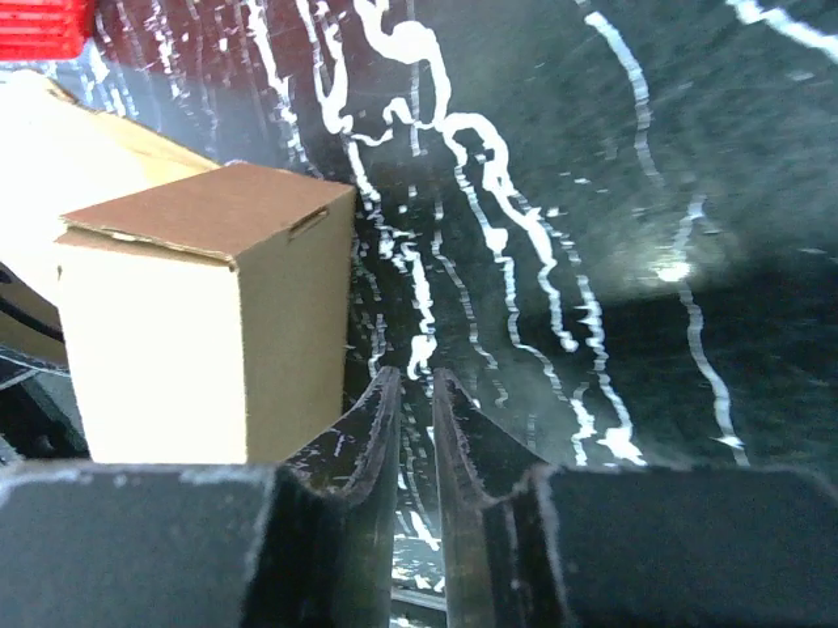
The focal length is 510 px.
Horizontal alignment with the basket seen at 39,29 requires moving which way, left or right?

left

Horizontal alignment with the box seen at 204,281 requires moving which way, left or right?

left

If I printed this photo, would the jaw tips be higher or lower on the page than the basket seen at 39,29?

lower

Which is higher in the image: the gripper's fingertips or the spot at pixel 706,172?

the spot at pixel 706,172

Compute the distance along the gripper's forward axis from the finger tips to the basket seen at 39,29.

about 330 mm

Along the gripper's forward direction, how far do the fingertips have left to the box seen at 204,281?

about 6 mm

